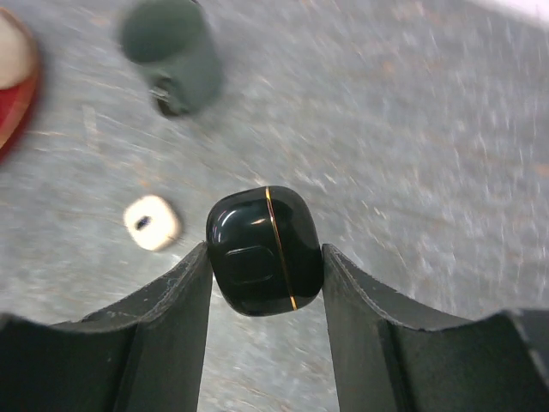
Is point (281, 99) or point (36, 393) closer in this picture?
point (36, 393)

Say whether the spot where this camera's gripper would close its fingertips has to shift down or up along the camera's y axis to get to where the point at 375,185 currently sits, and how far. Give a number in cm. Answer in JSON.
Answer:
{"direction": "up", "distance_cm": 4.2}

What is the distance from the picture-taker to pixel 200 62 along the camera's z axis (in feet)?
1.078

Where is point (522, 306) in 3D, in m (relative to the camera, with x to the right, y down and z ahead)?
(0.223, 0.089, 0.296)

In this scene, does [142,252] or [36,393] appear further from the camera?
[142,252]

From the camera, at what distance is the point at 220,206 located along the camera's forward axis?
13.4 centimetres

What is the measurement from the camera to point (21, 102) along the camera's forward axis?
0.416m

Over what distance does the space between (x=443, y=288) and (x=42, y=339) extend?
1.083 feet

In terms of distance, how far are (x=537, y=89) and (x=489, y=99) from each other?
0.051 metres

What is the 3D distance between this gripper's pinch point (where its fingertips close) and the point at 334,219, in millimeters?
199

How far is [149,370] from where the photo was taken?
70 millimetres

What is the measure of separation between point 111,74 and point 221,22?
155 mm

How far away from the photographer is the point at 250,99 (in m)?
0.390

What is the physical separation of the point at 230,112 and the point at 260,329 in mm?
239

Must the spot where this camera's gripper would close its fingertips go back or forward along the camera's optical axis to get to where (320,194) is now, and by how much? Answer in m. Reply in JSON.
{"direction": "forward", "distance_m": 0.198}

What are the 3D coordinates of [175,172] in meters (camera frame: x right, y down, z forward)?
(-0.108, -0.038, 0.372)

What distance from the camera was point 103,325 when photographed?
6.6cm

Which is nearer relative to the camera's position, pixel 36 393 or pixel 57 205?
pixel 36 393

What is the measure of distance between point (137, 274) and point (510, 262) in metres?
0.362

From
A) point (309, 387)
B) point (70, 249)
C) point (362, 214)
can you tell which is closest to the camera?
point (309, 387)

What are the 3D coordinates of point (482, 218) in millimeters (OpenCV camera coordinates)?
(203, 11, 322)

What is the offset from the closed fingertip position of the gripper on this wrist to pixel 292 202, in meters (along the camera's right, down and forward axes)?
(0.010, -0.022, -0.016)

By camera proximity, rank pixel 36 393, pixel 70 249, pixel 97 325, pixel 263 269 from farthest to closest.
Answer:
1. pixel 70 249
2. pixel 263 269
3. pixel 97 325
4. pixel 36 393

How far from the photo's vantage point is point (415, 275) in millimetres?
313

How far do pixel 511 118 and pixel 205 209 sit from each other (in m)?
0.336

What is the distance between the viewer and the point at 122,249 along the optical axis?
35.2 cm

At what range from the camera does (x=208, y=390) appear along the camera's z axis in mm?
303
